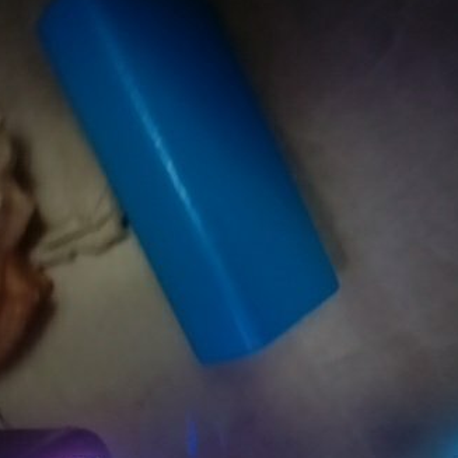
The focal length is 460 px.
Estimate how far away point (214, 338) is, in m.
0.075
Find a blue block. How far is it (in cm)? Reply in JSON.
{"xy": [151, 77], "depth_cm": 6.7}
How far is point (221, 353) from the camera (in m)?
0.075
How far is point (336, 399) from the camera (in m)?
0.101
